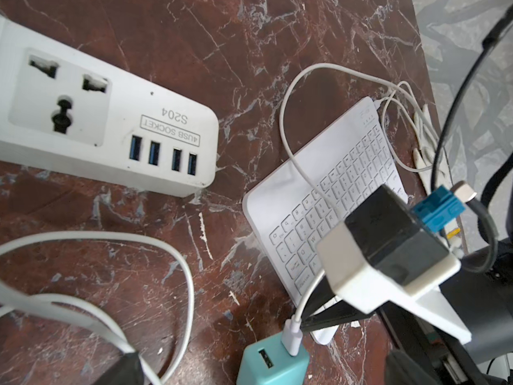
offset fingertips→the plug at column 271, row 376, gripper frame, all three axes
In centimetres, please. right 0.5 centimetres, then down 6.9 centimetres, then forward 4.2 centimetres
Should the hand be moved left or right to match up with the white wireless keyboard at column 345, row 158? right
How far forward along the gripper's pointing direction does the white wireless keyboard sit relative to the gripper's fingertips in centimetres? 23.6 centimetres
